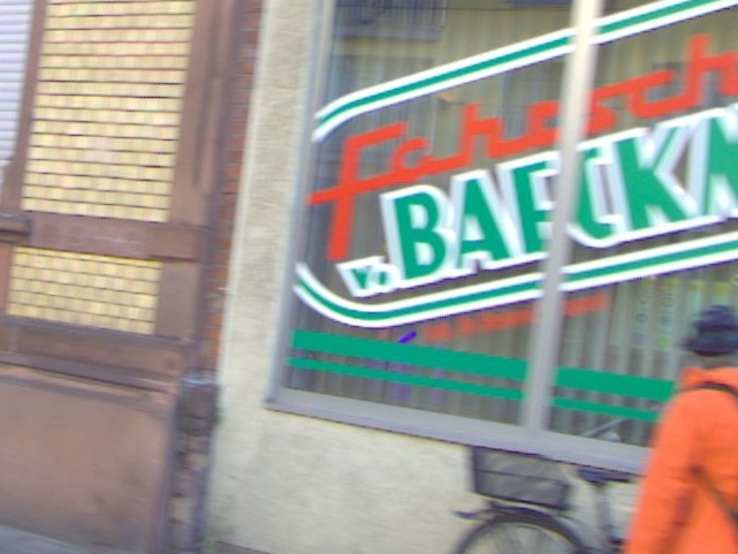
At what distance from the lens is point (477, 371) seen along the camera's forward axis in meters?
5.88

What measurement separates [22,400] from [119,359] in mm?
636

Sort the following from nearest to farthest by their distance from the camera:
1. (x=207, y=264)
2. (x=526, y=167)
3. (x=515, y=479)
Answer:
(x=515, y=479) → (x=526, y=167) → (x=207, y=264)

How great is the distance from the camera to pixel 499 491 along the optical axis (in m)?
5.50

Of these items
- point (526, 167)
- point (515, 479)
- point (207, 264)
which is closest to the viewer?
point (515, 479)

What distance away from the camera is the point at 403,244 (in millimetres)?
6053

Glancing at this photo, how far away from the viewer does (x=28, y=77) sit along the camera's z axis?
6673 millimetres

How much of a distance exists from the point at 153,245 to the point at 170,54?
106cm

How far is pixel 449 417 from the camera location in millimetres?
5891

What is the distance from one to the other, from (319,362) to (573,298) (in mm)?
1568

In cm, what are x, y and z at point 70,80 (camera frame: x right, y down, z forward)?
(-176, -113, 660)

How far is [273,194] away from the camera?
20.5ft

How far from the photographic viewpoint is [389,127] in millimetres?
6164

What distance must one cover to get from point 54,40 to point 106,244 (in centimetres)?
129

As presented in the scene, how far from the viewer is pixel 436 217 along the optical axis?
6.01 metres

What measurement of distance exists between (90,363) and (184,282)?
73 cm

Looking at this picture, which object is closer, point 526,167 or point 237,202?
point 526,167

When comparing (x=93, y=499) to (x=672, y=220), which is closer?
(x=672, y=220)

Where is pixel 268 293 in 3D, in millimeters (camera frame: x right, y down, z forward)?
(-554, 84, 6206)

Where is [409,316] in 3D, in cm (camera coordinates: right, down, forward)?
(19, 20, 599)

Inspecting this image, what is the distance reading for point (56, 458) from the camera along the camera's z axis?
6.20 meters

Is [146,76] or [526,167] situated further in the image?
[146,76]

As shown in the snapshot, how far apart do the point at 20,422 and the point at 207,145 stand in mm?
1866
